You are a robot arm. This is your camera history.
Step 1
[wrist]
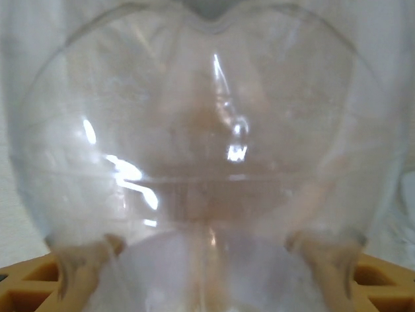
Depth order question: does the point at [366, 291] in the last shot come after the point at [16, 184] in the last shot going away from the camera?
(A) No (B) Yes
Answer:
(A)
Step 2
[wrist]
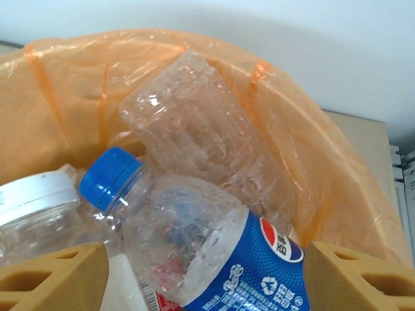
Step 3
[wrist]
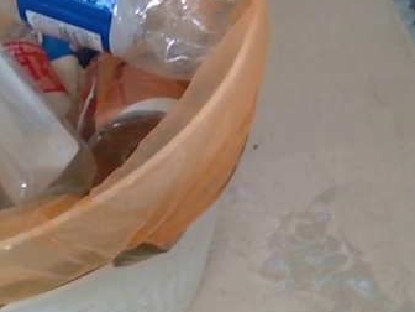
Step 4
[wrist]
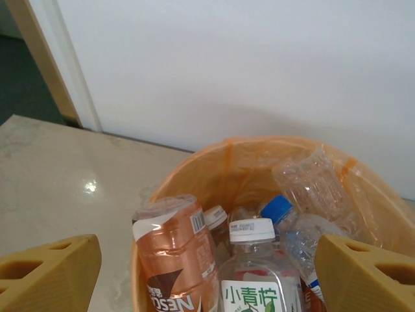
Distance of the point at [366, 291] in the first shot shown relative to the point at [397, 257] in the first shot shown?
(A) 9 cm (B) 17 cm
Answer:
(A)
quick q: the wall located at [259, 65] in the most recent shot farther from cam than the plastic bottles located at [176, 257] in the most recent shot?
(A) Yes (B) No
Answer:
(A)
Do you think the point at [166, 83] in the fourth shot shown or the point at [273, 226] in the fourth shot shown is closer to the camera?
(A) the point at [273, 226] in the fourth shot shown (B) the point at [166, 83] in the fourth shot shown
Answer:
(A)
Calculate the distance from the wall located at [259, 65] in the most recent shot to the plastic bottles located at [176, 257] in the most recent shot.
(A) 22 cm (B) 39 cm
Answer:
(B)
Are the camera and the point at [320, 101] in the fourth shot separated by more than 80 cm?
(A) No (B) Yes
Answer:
(A)
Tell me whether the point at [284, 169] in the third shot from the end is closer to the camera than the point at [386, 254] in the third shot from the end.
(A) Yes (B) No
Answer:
(B)
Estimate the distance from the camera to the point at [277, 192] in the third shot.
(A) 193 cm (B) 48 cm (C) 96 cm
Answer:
(B)
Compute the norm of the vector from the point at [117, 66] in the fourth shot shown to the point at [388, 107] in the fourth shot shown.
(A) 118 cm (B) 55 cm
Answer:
(B)
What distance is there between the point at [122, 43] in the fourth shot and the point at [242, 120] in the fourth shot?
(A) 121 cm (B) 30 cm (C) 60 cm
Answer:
(B)
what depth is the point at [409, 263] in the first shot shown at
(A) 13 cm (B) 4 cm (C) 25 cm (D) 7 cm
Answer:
(A)
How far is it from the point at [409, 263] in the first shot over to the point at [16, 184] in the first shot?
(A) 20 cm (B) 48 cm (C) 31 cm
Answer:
(A)
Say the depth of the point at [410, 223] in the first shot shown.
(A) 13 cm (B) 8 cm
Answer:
(A)
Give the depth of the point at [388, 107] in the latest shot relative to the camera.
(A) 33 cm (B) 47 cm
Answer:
(B)
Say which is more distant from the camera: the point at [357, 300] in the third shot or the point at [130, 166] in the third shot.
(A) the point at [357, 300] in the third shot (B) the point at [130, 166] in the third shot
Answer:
(A)
